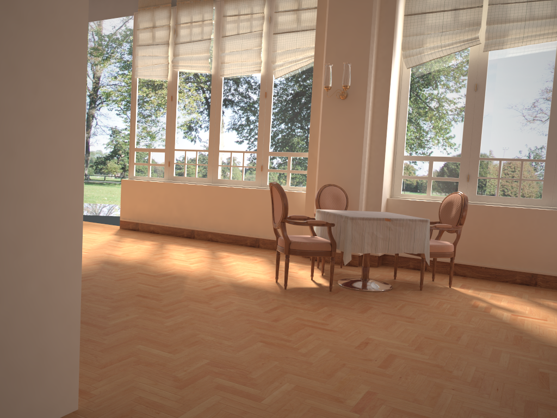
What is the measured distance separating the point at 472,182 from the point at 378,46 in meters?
1.85

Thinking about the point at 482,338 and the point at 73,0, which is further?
the point at 482,338

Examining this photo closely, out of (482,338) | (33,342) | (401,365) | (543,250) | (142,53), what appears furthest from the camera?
(142,53)

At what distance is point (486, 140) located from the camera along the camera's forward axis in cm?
528

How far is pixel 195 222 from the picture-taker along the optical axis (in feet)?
23.2

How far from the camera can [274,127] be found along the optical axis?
6550mm

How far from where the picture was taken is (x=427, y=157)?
559cm

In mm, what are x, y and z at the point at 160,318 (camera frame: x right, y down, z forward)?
(-779, 683, 3175)

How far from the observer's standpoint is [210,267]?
5007 mm

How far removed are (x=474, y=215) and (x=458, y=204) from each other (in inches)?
26.9

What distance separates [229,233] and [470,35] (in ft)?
12.6

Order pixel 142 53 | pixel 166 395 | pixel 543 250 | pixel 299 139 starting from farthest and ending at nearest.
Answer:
pixel 142 53, pixel 299 139, pixel 543 250, pixel 166 395

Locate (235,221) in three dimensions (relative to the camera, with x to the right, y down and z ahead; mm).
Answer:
(-603, 96, 6726)

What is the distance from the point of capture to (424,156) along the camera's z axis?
5602 mm

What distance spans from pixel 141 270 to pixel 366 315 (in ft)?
7.46

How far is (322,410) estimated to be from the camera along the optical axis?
2.03 m

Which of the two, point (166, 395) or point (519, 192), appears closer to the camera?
point (166, 395)

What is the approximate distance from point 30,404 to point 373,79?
4748 mm

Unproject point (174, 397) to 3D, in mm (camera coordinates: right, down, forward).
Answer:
(-448, 786, 2075)

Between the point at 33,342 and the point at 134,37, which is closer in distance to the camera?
the point at 33,342

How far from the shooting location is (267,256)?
594 centimetres

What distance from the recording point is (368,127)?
543 centimetres

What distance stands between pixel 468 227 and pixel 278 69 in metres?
3.16
